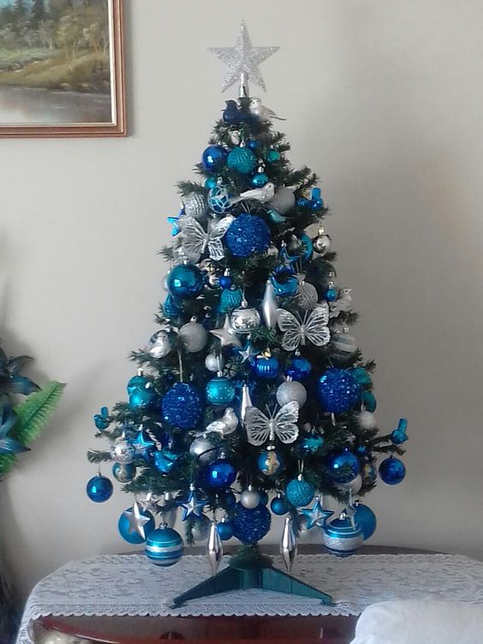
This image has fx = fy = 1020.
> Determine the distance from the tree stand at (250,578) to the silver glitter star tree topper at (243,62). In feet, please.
3.0
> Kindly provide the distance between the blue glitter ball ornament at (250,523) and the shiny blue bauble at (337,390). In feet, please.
0.9
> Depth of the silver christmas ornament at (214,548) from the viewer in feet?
5.7
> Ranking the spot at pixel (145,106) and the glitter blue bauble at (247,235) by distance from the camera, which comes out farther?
spot at pixel (145,106)
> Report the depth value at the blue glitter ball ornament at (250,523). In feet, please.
5.7
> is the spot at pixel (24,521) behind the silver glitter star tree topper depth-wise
Yes.
